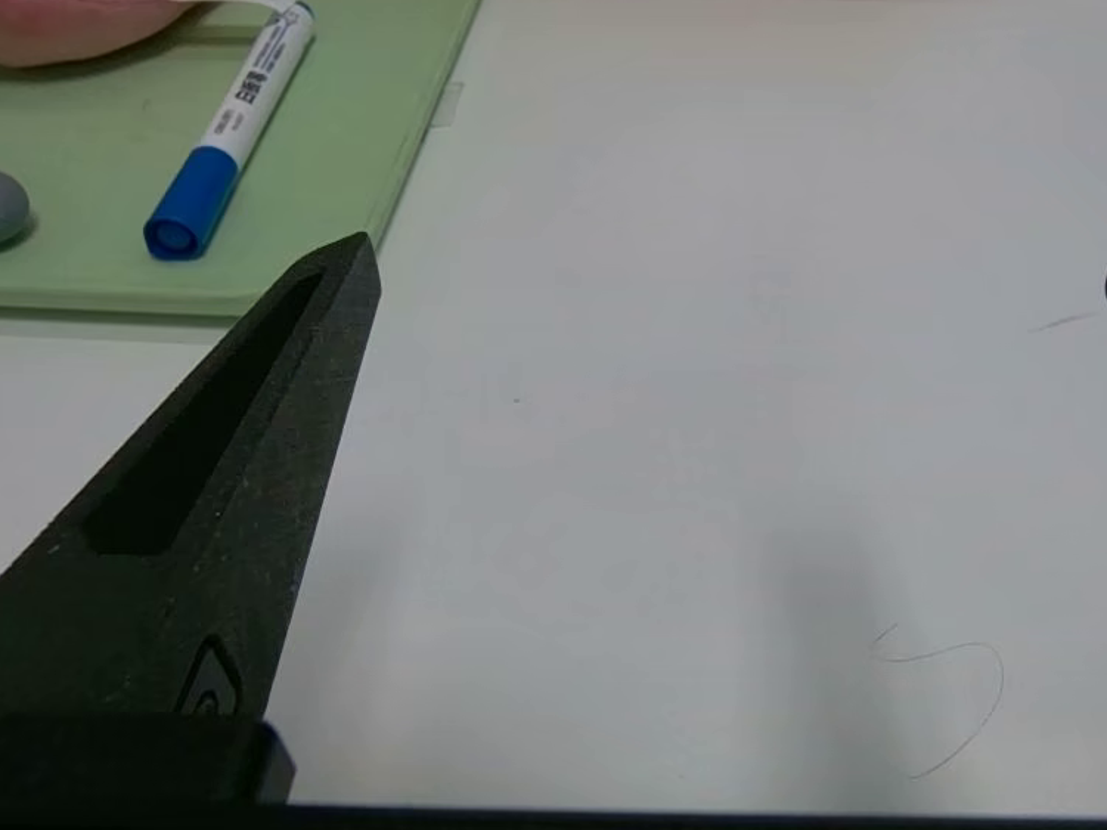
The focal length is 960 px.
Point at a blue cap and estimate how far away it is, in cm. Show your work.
Pixel: (186, 214)
Endpoints: (161, 259), (225, 153)
Size in the image = sqrt((225 - 161)^2 + (259 - 153)^2) = 124 px
Physical size ≈ 3.9 cm
Depth = focal length * physical size / size in the image = 960 * 3.9 / 124 = 30.2 cm
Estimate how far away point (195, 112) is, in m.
0.340
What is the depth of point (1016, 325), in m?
0.270
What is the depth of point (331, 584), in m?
0.206
